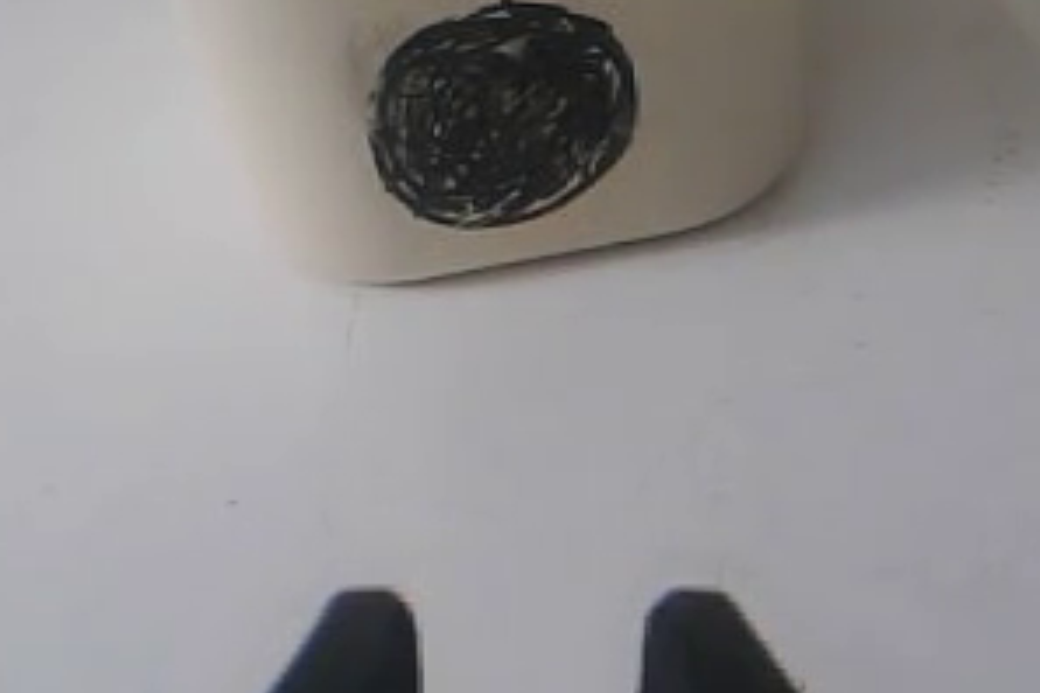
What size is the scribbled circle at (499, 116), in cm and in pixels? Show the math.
Real span ~ 6.8 cm
Edges: (377, 157), (632, 72)
Span in pixels = sqrt((632 - 377)**2 + (157 - 72)**2) = 269 px
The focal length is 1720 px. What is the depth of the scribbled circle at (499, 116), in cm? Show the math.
Depth = focal length * real span / span in pixels = 1720 * 6.8 / 269 = 43.5 cm
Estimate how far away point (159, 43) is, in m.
0.628
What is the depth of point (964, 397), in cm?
40.7
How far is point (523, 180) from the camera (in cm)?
45.1
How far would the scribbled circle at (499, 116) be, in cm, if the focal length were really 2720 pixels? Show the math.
Depth = focal length * real span / span in pixels = 2720 * 6.8 / 269 = 68.8 cm
